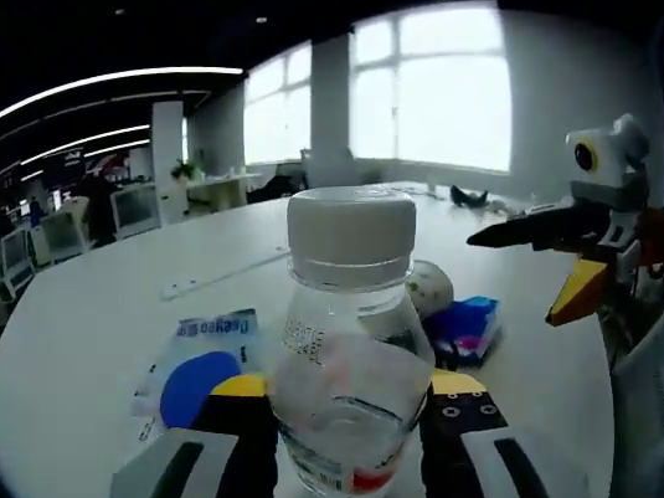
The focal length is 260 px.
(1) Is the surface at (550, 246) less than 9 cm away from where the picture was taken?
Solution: No.
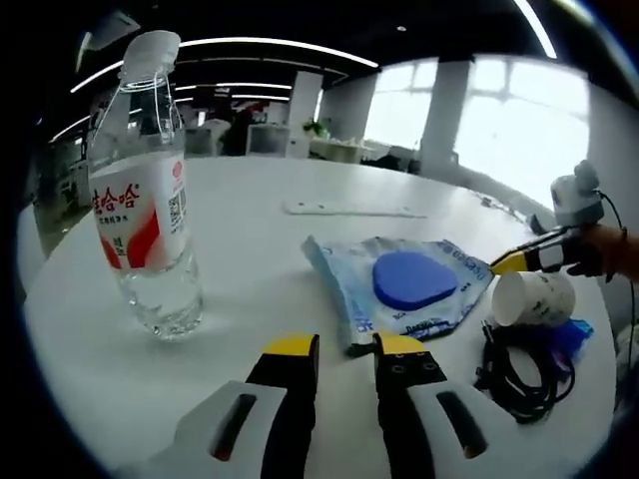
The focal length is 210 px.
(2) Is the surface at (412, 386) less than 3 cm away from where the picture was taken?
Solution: No.
